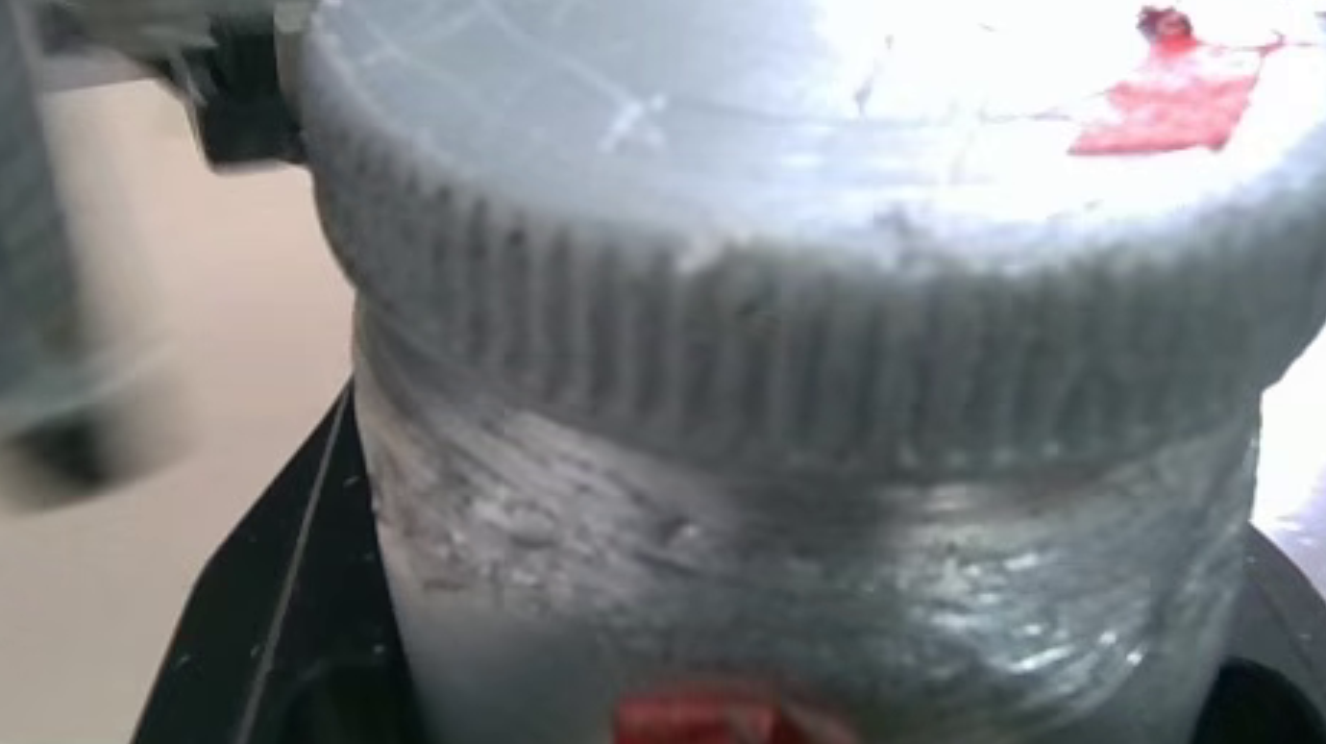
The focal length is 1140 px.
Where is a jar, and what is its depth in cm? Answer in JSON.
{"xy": [837, 237], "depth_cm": 5.0}
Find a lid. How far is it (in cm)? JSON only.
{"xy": [1068, 266], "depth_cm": 4.9}
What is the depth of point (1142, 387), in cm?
5.2
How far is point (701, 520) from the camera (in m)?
0.05
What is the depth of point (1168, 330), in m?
0.05
